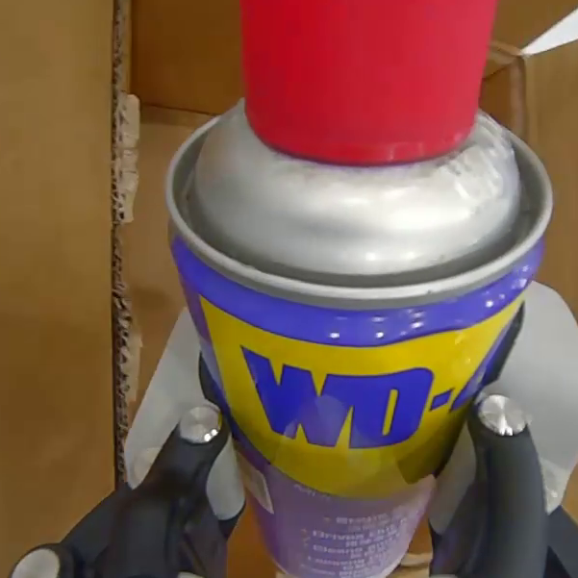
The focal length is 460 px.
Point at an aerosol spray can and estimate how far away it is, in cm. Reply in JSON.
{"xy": [358, 223], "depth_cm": 6.2}
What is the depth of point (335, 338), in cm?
6.6
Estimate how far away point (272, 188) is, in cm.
6.4
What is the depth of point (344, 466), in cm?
8.9
